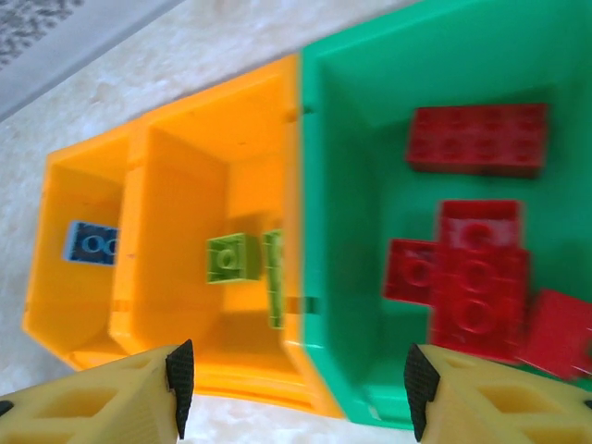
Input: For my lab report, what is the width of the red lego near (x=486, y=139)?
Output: ~3.5 centimetres
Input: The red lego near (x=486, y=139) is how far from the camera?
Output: ~18.0 centimetres
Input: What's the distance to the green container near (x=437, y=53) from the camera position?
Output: ~16.3 centimetres
